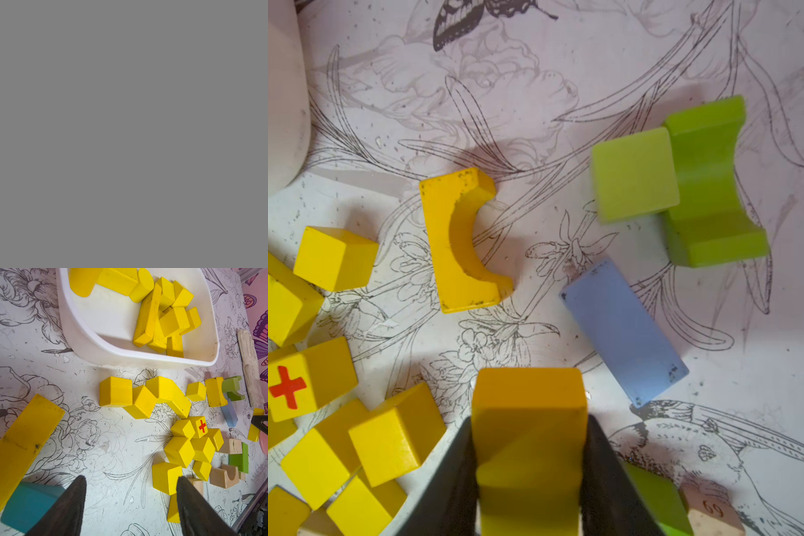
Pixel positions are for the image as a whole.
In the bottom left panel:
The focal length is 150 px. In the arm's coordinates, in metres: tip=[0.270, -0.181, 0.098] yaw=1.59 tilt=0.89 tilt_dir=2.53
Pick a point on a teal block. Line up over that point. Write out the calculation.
Teal block: pixel (30, 502)
Spot straight below the gripper: (85, 463)
Error right in the picture ≈ -0.047 m
Error up in the picture ≈ -0.022 m
Picture right, in the arm's axes = (cos(yaw), sin(yaw)) = (cos(1.59), sin(1.59)) = (-0.019, 1.000)
Picture up, in the arm's axes = (-sin(yaw), cos(yaw)) = (-1.000, -0.019)
Move = error right × picture right + error up × picture up = -0.047 × (-0.019, 1.000) + (-0.022) × (-1.000, -0.019) = (0.023, -0.047) m
Goal = tip + move = (0.270, -0.181) + (0.023, -0.047) = (0.293, -0.228) m
Distance to move = √(0.023² + (-0.047)²) = 0.052 m
Already lined up (within 0.02 m)? 0.052 ≥ 0.02, so no
